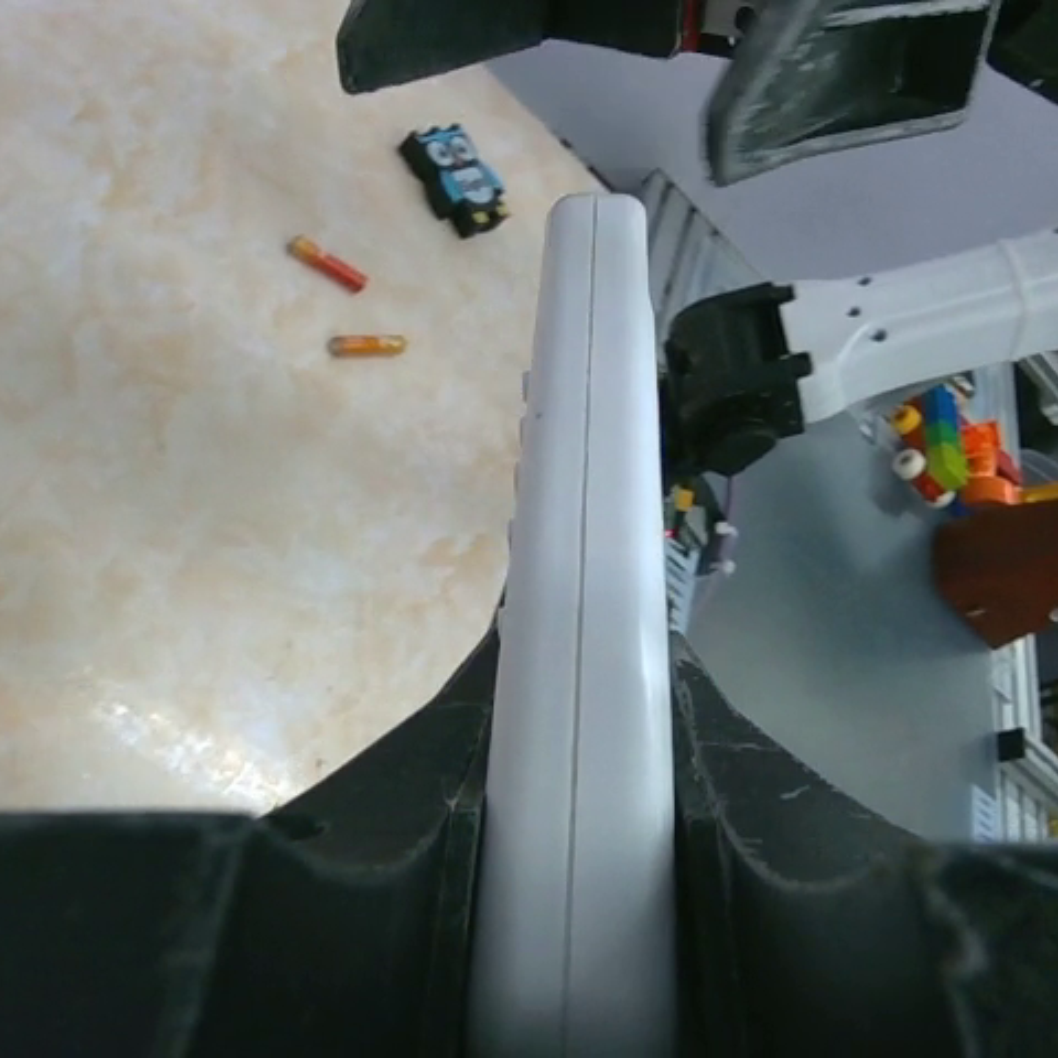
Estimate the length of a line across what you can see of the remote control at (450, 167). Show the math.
Real span ≈ 7.3 cm
Edges: (429, 128), (484, 231)
Span in the image = sqrt((484 - 429)^2 + (231 - 128)^2) = 117 px
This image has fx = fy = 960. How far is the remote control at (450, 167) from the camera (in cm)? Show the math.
Distance from the camera = focal length * real span / span in the image = 960 * 7.3 / 117 = 59.9 cm
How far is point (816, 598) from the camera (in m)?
0.733
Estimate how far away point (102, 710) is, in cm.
36.5
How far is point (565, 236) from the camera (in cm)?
13.9
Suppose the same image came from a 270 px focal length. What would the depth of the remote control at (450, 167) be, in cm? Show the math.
Distance from the camera = focal length * real span / span in the image = 270 * 7.3 / 117 = 16.8 cm
